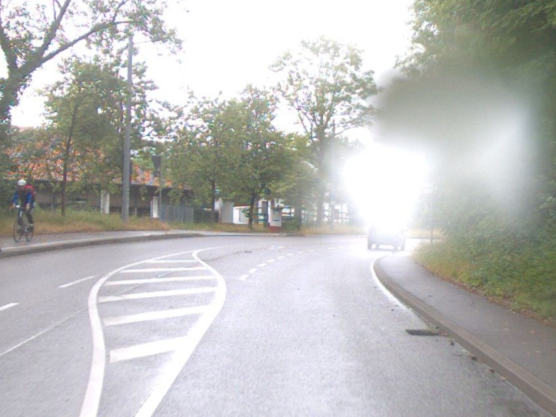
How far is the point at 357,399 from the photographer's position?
344 inches

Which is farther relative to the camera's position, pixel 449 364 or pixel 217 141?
pixel 217 141

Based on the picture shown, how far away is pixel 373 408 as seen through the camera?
824 centimetres

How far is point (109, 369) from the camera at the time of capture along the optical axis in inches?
385

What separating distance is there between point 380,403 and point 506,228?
40.4 feet

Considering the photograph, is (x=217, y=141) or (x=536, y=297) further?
(x=217, y=141)

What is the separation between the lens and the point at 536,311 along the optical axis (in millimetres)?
14711

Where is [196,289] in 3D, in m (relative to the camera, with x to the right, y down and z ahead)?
(-1.49, 1.42, 19.31)

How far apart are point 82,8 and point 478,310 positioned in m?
33.6

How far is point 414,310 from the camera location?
1673 cm

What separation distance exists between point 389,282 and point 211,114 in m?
42.9

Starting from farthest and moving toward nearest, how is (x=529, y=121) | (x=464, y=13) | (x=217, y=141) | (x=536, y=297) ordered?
(x=217, y=141)
(x=529, y=121)
(x=464, y=13)
(x=536, y=297)

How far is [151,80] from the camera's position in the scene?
175 ft

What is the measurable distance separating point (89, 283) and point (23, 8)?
27.7 metres

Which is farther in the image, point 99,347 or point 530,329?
point 530,329

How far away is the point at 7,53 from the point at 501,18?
91.8 ft

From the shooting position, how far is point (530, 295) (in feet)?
51.9

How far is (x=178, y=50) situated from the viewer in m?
45.1

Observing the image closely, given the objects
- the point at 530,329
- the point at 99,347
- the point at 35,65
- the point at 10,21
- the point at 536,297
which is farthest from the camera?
the point at 10,21

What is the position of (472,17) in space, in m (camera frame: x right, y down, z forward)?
(3.42, -3.19, 18.26)

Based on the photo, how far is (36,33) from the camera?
4169cm

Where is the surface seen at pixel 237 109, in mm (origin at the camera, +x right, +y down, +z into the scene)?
(-2436, -5661, 63249)

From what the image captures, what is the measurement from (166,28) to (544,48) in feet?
92.9
